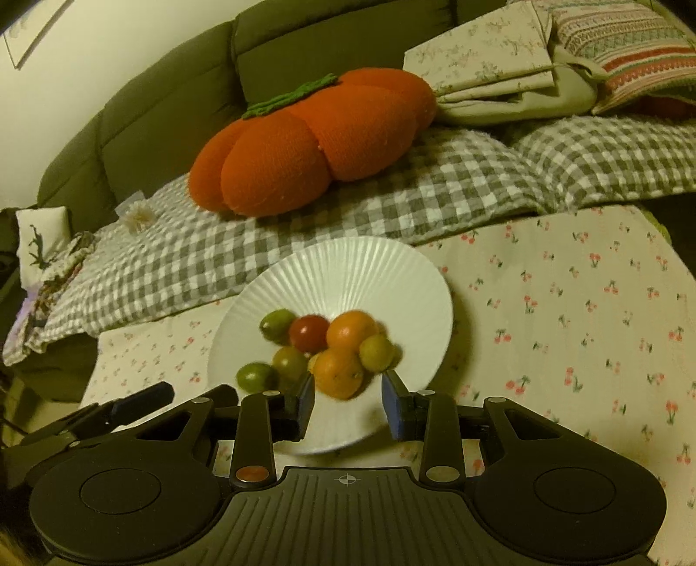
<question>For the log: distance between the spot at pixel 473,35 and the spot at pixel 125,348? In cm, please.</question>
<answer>Estimated: 78 centimeters.</answer>
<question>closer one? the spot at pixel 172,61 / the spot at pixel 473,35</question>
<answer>The spot at pixel 473,35 sits closer.</answer>
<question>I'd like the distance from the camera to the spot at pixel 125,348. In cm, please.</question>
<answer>The camera is 41 centimeters from the spot at pixel 125,348.</answer>
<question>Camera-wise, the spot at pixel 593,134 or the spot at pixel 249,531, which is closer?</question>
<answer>The closer one is the spot at pixel 249,531.</answer>
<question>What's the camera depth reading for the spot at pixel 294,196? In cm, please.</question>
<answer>It's roughly 33 centimeters from the lens.</answer>
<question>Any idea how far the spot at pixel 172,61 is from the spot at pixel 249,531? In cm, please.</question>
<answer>About 111 centimeters.</answer>
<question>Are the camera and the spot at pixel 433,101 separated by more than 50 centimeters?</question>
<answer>No.</answer>
